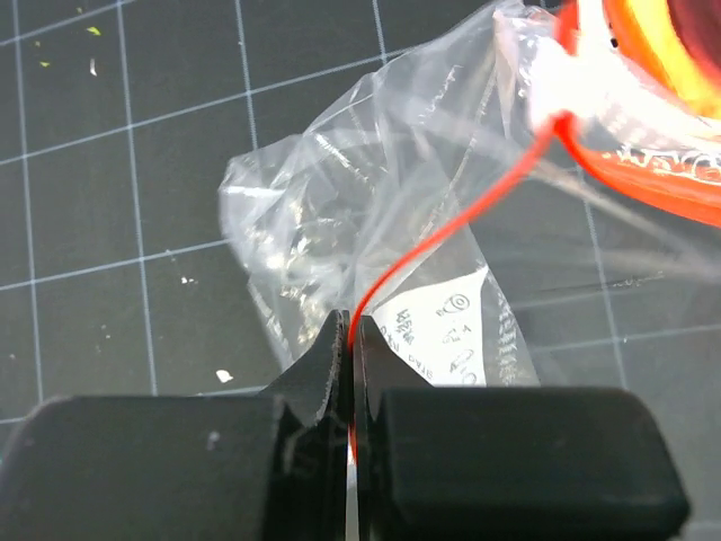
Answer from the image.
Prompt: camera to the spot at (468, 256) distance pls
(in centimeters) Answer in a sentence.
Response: The spot at (468, 256) has a depth from the camera of 28.0 cm.

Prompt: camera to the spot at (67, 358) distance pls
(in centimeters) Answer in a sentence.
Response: The spot at (67, 358) has a depth from the camera of 34.4 cm.

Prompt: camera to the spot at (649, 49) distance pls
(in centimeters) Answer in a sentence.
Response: The spot at (649, 49) has a depth from the camera of 24.5 cm.

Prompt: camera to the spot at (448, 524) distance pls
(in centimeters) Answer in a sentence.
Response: The spot at (448, 524) has a depth from the camera of 2.9 cm.

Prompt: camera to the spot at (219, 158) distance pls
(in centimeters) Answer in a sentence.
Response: The spot at (219, 158) has a depth from the camera of 32.9 cm.

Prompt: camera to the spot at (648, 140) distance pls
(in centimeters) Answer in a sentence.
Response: The spot at (648, 140) has a depth from the camera of 23.1 cm.

